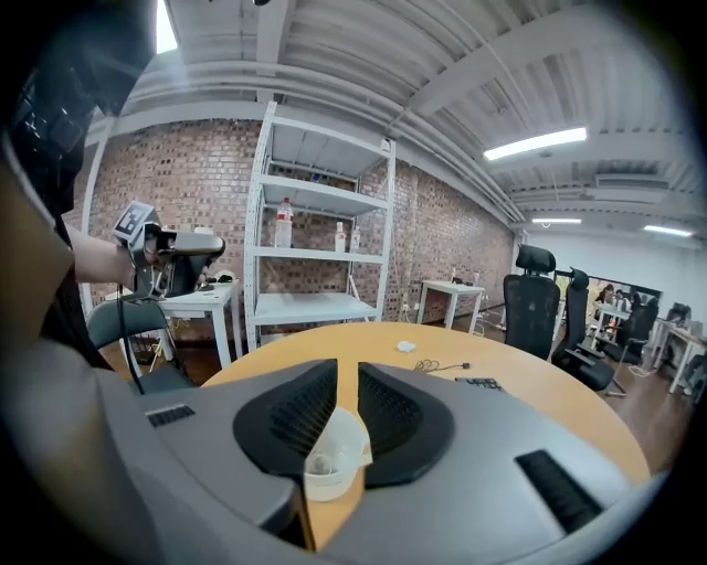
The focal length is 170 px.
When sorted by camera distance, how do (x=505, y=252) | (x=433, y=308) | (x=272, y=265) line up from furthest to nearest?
(x=505, y=252), (x=433, y=308), (x=272, y=265)

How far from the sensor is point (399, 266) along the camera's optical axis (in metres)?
2.00

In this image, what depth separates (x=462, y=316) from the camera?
2762 mm

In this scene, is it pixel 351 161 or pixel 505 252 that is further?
pixel 505 252

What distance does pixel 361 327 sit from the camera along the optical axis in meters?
0.62

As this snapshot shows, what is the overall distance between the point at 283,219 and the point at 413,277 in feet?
5.66

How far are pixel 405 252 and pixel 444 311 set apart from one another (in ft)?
4.29

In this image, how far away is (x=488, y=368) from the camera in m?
0.36

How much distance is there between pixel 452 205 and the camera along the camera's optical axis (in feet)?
7.26

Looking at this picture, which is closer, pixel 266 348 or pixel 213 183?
pixel 266 348

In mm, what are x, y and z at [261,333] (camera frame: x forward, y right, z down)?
(1461, -896, 514)

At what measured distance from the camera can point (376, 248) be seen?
183.2 centimetres

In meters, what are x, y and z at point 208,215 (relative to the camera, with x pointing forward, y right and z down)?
(1.122, -1.258, -0.563)

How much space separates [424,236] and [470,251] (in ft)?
3.89

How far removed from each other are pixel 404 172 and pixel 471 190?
4.819 feet

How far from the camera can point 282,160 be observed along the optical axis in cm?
120.0

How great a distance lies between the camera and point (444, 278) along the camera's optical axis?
2380 millimetres

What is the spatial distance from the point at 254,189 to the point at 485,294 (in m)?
4.13

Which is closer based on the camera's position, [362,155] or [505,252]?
[362,155]

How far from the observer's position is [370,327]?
62.8cm

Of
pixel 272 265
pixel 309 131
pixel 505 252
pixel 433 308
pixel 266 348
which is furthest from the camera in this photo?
pixel 505 252

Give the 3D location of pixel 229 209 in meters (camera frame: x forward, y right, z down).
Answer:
(1.186, -1.077, -0.621)

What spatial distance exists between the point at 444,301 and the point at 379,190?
193.0 centimetres
